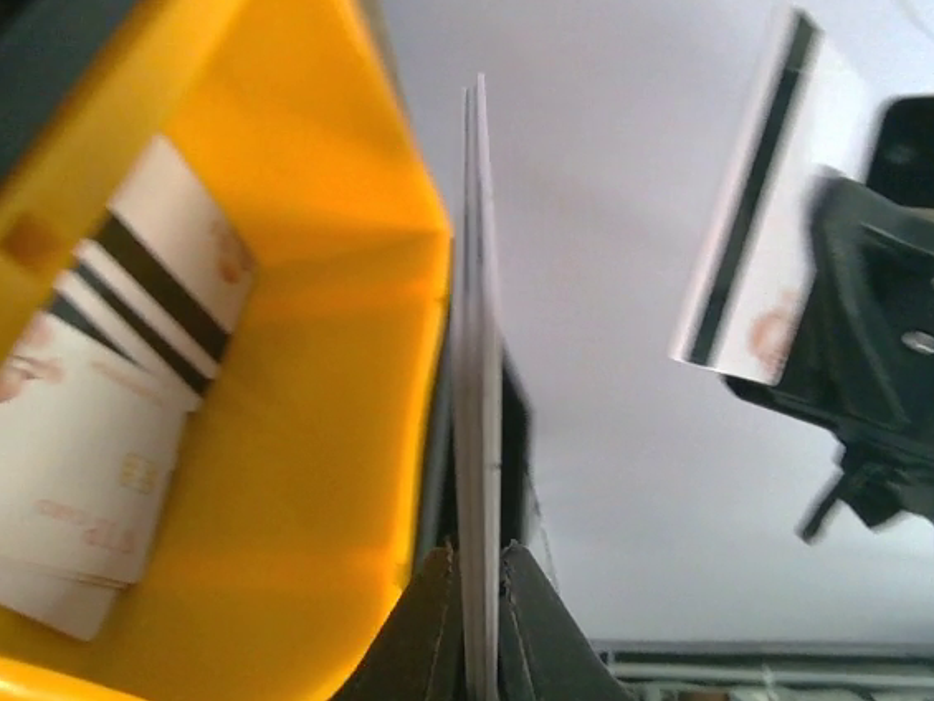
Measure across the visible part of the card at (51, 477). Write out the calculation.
Real span ≈ 5.5 cm
Opposite edges: (30, 565), (87, 337)
Apparent span = √((87 − 30)² + (565 − 337)²) = 235 px
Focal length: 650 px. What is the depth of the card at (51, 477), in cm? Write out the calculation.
Depth = focal length × real span / apparent span = 650 × 5.5 / 235 = 15.2 cm
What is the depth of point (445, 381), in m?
0.20
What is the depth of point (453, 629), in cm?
7.2
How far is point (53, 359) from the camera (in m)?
0.15
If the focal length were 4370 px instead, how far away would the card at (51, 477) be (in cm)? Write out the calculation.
Depth = focal length × real span / apparent span = 4370 × 5.5 / 235 = 102.3 cm
